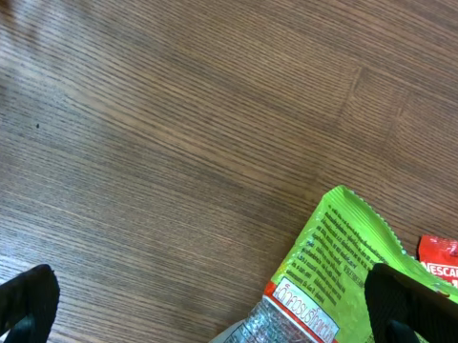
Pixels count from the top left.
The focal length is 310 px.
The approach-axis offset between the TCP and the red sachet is 0.09 m.
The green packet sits 0.17 m from the camera.
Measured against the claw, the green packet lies right.
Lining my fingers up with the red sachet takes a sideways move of 0.15 m to the right.
